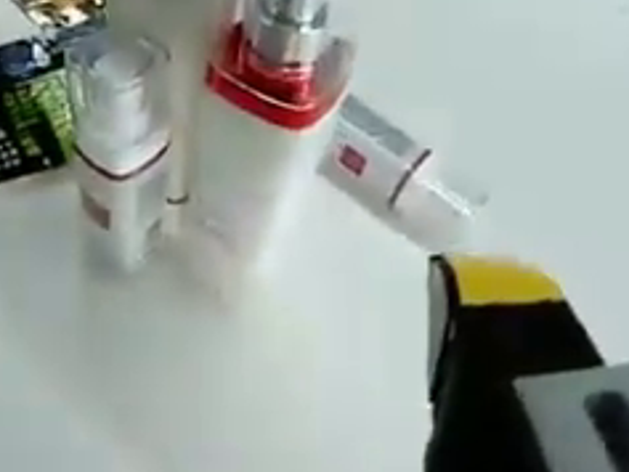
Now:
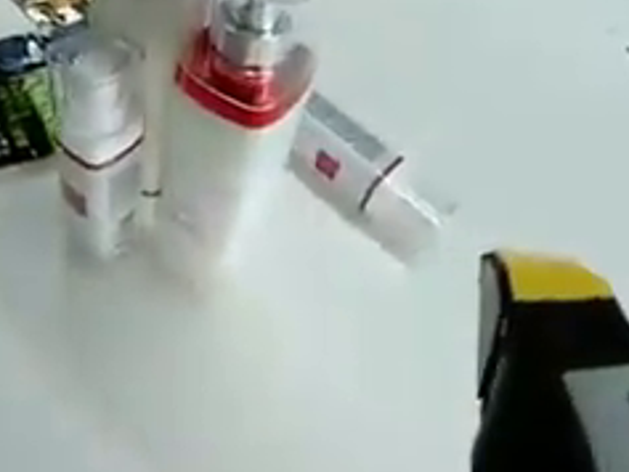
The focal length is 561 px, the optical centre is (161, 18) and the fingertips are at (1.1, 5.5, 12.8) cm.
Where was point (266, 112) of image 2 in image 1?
[307, 111]
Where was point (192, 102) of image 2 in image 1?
[224, 102]
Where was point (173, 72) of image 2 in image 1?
[203, 72]
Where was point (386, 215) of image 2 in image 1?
[416, 210]
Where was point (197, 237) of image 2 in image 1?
[227, 244]
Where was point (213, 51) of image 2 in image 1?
[247, 48]
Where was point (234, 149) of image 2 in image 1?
[269, 151]
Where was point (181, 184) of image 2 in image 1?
[210, 189]
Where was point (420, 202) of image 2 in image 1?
[450, 194]
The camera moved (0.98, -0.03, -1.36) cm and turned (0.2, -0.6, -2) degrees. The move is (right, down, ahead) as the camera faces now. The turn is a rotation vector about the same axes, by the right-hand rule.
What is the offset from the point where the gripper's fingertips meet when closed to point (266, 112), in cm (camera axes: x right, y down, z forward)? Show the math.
Match in image 1: (307, 111)
Lens distortion: small
Corrected for the turn = (307, 111) rotated by (-0.2, 0.6, 2) degrees = (310, 118)
Parallax in x = 310 - 266 = 44 px
Pixels from centre = 310 - 161 = 149 px
Depth = (focal length * move right - pixels from centre * move ahead) / parallax = (561 * 0.98 - 149 * (-1.36)) / 44 = (549.78 - (-202.64)) / 44 = 752.42 / 44 = 17.1 cm
Right of the camera = (x - centre x) * depth / focal length = (266 - 161) * 17.1 / 561 = 3.2 cm
Down from the camera = (y - centre y) * depth / focal length = (112 - 18) * 17.1 / 561 = 2.9 cm
Offset = (right, down, depth) - fingertips = (3.2, 2.9, 17.1) - (1.1, 5.5, 12.8) = (2.1, -2.6, 4.3) cm
If I closed now, would that point be between the fingertips? no
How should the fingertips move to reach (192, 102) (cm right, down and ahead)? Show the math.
Match in image 1: (224, 102)
Lens distortion: small
Corrected for the turn = (224, 102) rotated by (-0.2, 0.6, 2) degrees = (227, 106)
Parallax in x = 227 - 192 = 35 px
Pixels from centre = 227 - 161 = 66 px
Depth = (focal length * move right - pixels from centre * move ahead) / parallax = (561 * 0.98 - 66 * (-1.36)) / 35 = (549.78 - (-89.76)) / 35 = 639.54 / 35 = 18.3 cm
Right of the camera = (x - centre x) * depth / focal length = (192 - 161) * 18.3 / 561 = 1.0 cm
Down from the camera = (y - centre y) * depth / focal length = (102 - 18) * 18.3 / 561 = 2.7 cm
Offset = (right, down, depth) - fingertips = (1.0, 2.7, 18.3) - (1.1, 5.5, 12.8) = (-0.1, -2.8, 5.5) cm
If I closed now, would that point be between the fingertips? no
